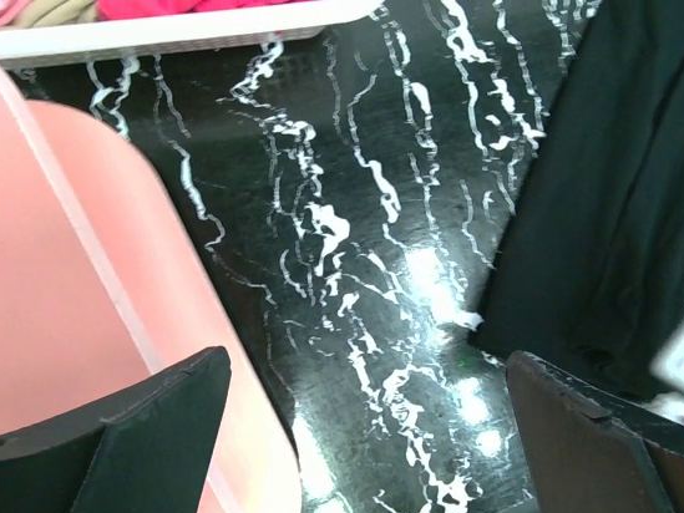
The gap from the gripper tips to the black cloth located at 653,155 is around 0.401 metres.
